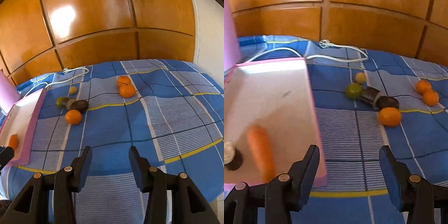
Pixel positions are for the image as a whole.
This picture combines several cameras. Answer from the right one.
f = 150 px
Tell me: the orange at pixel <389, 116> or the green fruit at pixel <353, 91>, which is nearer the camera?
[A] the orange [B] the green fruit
[A] the orange
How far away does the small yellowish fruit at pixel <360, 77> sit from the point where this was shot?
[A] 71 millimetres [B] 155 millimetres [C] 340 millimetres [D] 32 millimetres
[C] 340 millimetres
